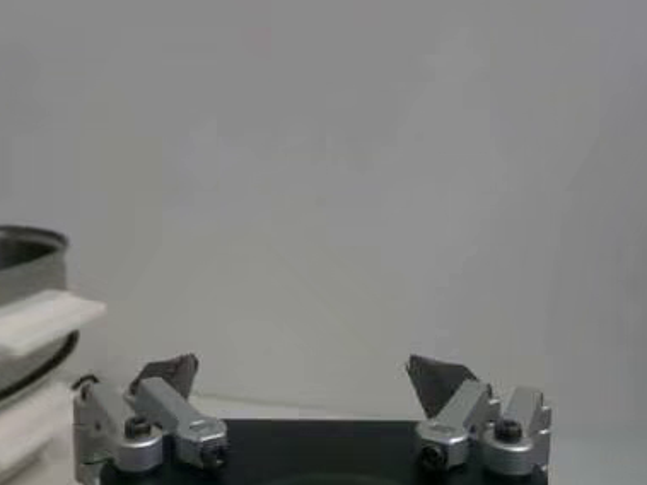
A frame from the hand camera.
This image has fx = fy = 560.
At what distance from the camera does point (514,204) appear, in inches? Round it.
22 in

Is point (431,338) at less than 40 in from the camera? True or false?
True

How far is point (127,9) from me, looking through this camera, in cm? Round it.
58 cm

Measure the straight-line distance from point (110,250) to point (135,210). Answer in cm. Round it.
6 cm

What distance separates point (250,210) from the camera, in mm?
599 mm

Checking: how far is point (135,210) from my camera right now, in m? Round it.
0.62 m

